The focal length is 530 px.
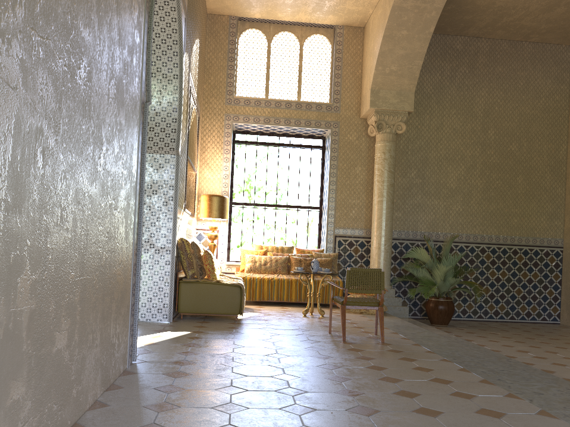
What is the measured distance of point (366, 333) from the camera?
9.34m

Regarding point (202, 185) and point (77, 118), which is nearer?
point (77, 118)

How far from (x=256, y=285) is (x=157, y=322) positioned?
4148mm

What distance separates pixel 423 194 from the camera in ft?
50.5

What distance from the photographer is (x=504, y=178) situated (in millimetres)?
15627

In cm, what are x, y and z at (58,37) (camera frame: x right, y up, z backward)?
(-143, 111, -341)

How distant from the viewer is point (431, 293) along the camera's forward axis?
12.7 meters

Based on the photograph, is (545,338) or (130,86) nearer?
(130,86)

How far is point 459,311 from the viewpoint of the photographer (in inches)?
600

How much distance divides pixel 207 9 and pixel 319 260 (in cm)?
757

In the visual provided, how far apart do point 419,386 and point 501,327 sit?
951cm

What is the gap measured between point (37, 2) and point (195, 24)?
9.43 m

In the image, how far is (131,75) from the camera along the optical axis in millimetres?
5623

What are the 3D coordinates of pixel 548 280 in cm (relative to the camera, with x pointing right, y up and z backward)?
(785, -201, -1554)

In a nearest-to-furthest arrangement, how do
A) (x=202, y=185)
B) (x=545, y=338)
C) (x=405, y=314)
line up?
(x=545, y=338) → (x=405, y=314) → (x=202, y=185)

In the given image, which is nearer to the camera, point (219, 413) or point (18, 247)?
point (18, 247)

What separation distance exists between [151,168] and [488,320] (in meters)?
10.8

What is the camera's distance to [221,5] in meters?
14.6

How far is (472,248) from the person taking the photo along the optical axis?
15.4 metres

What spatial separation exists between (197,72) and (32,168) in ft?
33.9

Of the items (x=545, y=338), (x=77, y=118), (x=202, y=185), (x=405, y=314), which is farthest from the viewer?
(x=202, y=185)

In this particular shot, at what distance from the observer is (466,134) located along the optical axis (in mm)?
15614

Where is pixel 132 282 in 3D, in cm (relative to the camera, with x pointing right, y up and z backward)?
(-175, -79, -603)
